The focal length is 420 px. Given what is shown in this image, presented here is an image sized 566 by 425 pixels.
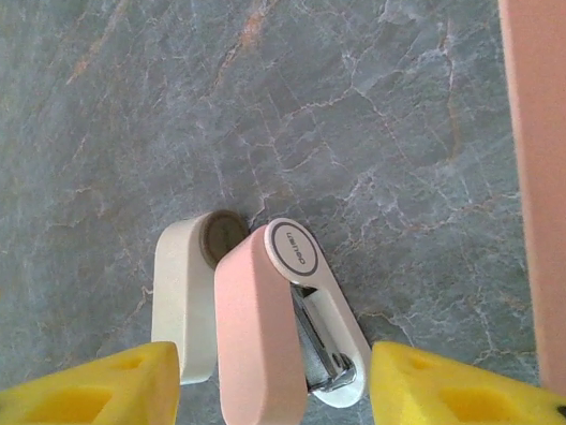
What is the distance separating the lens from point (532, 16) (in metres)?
0.080

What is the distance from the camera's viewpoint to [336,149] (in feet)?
0.494

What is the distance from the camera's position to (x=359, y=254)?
0.479 ft

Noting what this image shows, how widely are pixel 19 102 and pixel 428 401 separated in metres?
0.407

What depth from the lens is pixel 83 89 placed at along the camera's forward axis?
0.278m

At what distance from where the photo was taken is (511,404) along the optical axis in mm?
66

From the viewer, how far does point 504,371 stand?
0.386ft

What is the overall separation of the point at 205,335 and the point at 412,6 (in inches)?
5.18

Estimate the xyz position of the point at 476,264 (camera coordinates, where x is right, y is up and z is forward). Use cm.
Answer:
(5.5, -1.5, 12.1)

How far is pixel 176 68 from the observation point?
0.687 ft

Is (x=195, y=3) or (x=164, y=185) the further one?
(x=164, y=185)

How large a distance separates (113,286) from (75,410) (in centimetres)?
20.1

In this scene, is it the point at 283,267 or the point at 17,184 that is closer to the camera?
the point at 283,267

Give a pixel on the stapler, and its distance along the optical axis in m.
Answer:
(258, 347), 0.119 m

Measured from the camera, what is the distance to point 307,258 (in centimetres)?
14.6

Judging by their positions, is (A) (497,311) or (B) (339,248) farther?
(B) (339,248)

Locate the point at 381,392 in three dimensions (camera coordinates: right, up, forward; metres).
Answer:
(0.020, -0.036, 0.085)

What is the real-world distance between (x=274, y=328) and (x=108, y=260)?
174 millimetres
